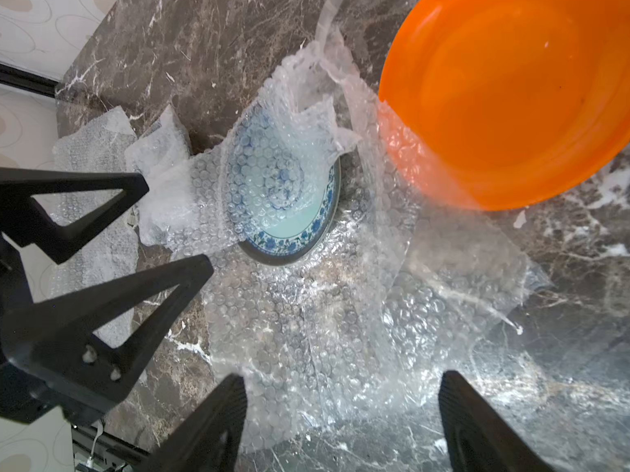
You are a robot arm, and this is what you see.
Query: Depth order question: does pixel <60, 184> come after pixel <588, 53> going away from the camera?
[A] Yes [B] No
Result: [A]
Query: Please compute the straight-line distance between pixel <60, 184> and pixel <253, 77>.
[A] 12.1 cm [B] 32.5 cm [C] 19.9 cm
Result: [C]
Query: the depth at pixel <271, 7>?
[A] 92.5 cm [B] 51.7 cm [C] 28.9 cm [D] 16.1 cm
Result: [C]
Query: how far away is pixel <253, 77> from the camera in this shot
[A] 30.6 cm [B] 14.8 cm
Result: [A]
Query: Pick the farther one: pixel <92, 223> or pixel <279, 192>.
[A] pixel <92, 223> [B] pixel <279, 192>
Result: [B]
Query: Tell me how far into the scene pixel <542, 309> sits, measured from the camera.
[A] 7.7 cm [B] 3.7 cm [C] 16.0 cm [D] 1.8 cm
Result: [C]
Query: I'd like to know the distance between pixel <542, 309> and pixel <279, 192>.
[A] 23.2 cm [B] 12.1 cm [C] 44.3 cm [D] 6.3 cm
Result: [A]
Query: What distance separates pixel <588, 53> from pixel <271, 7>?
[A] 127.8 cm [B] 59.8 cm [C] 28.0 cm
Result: [C]
